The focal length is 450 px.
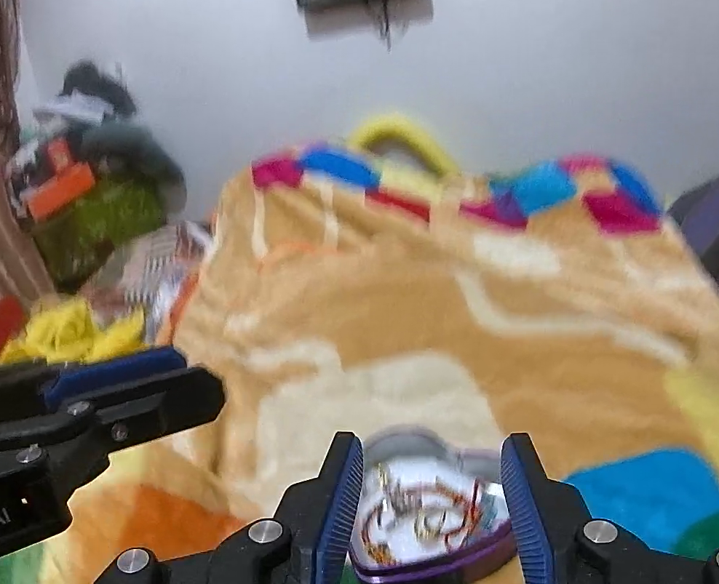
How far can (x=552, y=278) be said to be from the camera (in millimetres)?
541

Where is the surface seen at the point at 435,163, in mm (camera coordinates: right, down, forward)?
(242, -430, 1438)

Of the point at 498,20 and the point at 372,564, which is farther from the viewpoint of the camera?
the point at 498,20

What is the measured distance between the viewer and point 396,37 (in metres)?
1.273

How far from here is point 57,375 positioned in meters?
0.134

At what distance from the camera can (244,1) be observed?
130.6 cm

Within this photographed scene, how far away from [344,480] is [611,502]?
188mm

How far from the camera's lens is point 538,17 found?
3.635 ft

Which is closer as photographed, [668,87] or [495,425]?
[495,425]

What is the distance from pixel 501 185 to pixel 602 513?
672mm

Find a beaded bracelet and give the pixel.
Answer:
[432, 513]

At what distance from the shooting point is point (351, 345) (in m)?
0.366

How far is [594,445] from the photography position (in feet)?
0.772

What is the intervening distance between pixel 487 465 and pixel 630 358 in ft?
0.520

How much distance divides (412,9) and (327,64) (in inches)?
13.30

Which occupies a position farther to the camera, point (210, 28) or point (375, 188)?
point (210, 28)

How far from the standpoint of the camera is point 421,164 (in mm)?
1459

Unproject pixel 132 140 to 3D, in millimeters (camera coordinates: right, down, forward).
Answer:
(-902, -601, 1534)
